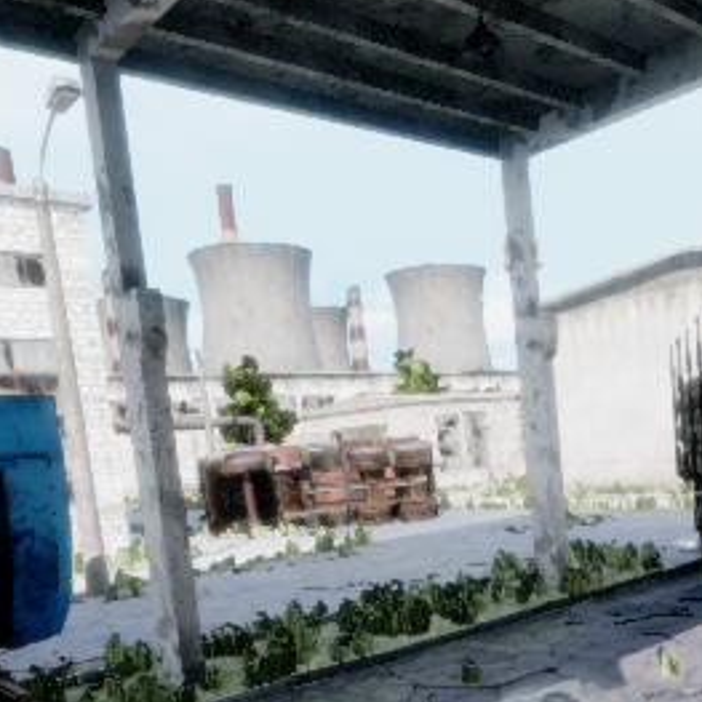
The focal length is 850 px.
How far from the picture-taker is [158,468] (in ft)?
36.3

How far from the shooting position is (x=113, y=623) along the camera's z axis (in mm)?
16140

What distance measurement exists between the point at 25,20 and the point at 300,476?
69.9ft

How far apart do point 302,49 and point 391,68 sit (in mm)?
1381

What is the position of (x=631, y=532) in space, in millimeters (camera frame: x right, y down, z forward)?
(7242, 4677, 20883)

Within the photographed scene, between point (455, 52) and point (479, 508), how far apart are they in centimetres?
2313

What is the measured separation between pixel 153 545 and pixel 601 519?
15957mm

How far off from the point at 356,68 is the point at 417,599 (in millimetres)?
7592

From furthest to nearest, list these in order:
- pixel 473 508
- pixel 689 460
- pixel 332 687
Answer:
pixel 473 508 > pixel 689 460 > pixel 332 687

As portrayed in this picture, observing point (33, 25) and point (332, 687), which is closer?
point (332, 687)

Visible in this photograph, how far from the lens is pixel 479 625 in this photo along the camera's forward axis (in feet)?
38.0

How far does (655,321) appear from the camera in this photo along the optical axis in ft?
106

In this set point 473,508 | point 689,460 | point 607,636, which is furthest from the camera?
point 473,508

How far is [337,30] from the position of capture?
11832 mm

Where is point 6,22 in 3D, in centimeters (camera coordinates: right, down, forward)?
(-370, -349, 1179)

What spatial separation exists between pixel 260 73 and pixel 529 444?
281 inches

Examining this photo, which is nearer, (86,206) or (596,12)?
(596,12)

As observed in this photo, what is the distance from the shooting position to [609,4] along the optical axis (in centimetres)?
1208

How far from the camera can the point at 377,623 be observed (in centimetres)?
1220

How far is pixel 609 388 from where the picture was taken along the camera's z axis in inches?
1341

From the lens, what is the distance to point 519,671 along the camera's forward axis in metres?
9.39

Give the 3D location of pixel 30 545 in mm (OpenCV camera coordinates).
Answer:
(-1945, 1273, 5689)

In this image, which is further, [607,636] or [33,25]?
[33,25]
